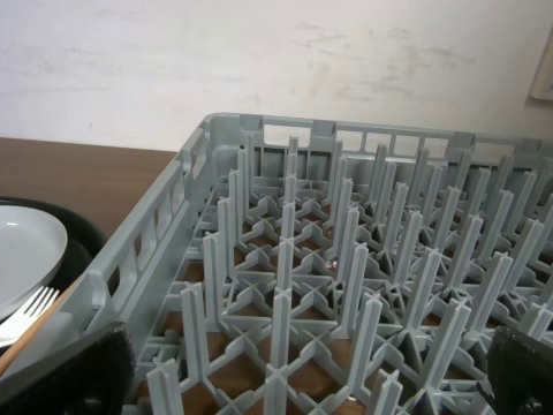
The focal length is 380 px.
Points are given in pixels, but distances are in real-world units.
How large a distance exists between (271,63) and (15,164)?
0.40 meters

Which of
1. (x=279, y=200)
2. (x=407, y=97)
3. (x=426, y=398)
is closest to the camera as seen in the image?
(x=426, y=398)

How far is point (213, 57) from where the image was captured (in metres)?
0.56

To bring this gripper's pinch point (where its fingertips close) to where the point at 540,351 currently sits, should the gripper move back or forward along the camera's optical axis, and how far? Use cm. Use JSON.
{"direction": "back", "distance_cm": 2.3}

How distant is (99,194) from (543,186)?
59.2 centimetres

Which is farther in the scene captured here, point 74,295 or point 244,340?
point 244,340

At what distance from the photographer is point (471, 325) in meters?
0.29

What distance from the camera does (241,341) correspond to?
28.6cm

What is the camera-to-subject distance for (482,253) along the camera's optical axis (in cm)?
37.7

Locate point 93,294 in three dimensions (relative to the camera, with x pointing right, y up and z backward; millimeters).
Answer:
(-103, -49, -222)

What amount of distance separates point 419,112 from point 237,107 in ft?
0.94

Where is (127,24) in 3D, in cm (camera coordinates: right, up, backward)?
(-21.2, 26.1, -55.1)

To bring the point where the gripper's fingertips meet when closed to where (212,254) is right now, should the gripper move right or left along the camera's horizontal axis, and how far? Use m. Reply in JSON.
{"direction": "left", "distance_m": 0.055}

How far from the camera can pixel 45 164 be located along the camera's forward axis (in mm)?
577

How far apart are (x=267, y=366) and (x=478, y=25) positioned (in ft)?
1.74

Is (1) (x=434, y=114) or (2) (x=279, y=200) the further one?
(1) (x=434, y=114)

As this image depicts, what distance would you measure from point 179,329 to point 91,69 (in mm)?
460

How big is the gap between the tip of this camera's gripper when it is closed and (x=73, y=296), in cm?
16.1

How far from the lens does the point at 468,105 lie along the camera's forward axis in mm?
561

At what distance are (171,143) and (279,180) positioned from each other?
0.23 meters

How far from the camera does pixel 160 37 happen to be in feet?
1.82

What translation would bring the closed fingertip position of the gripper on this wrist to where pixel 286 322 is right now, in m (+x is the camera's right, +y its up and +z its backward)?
(-0.001, -0.048, -0.175)

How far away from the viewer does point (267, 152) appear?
502 mm

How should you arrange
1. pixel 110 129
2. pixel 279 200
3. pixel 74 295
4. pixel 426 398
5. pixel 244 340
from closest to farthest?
pixel 74 295 → pixel 426 398 → pixel 244 340 → pixel 279 200 → pixel 110 129

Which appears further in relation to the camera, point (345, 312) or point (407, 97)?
point (407, 97)

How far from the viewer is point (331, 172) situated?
1.662 feet

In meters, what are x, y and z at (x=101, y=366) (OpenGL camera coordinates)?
(-0.038, -0.035, -0.085)
